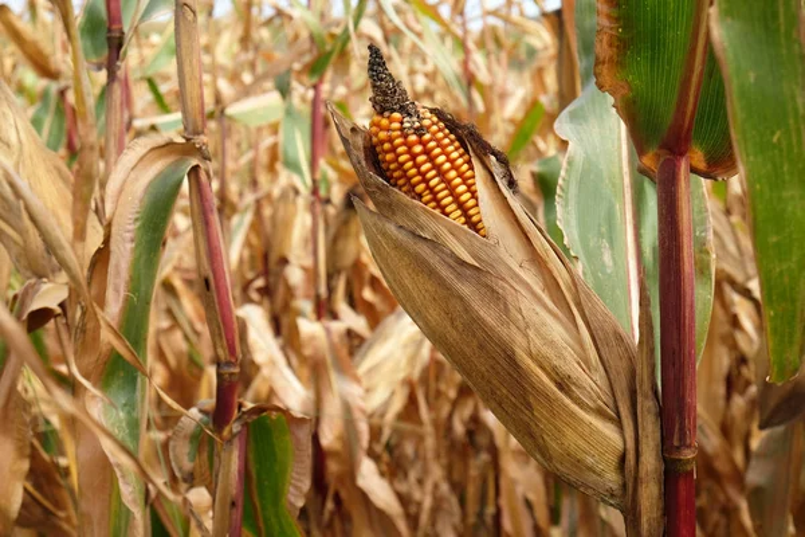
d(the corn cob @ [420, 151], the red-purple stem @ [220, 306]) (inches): 5.5
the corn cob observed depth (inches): 21.9
